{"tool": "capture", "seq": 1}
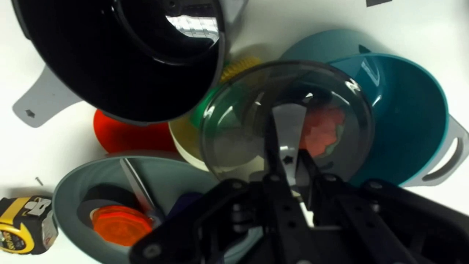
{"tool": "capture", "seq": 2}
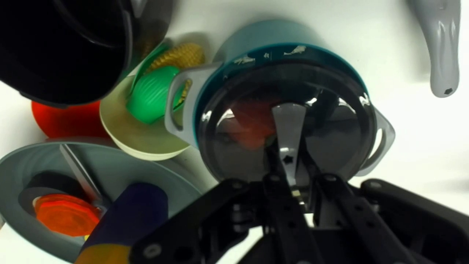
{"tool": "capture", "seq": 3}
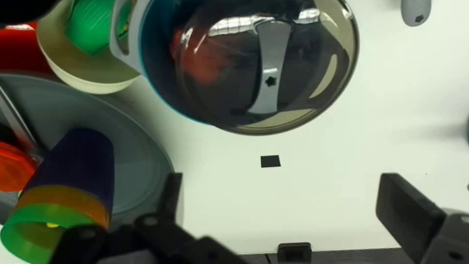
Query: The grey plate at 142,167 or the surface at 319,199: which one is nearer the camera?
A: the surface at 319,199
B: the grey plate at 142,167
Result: B
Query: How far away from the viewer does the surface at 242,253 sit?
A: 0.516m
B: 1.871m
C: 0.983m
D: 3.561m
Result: A
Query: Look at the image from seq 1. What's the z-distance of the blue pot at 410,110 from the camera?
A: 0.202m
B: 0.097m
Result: A
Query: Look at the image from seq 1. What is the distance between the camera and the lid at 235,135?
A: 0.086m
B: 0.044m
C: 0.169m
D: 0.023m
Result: C
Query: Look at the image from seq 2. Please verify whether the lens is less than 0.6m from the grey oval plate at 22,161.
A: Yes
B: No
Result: A
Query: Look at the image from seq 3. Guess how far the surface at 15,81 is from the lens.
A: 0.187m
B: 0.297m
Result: B
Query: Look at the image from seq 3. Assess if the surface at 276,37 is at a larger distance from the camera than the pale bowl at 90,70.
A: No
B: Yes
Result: A
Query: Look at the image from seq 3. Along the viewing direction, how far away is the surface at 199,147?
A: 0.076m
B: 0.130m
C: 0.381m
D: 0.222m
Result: C
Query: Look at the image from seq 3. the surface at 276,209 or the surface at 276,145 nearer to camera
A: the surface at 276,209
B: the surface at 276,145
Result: B
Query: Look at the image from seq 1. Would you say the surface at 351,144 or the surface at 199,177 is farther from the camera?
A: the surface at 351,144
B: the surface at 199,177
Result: B
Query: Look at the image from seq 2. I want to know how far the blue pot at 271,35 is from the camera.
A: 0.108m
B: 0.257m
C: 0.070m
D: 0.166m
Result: D
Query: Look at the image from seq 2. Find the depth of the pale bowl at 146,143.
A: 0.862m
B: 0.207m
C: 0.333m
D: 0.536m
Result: B
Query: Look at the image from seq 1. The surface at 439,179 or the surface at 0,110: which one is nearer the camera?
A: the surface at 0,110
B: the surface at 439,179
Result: B
